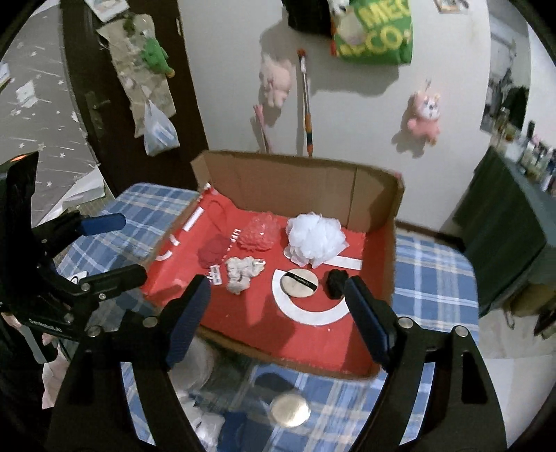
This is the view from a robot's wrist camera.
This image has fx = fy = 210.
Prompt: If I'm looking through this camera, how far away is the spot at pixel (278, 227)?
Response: 37.4 cm

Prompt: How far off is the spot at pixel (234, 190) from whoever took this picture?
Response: 42.3 cm

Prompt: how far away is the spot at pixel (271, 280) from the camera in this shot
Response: 32.8 cm

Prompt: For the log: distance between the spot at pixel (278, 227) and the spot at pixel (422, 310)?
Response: 28.2 cm

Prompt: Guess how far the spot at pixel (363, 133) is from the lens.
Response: 99.6 cm

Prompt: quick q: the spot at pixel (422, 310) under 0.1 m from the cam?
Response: no

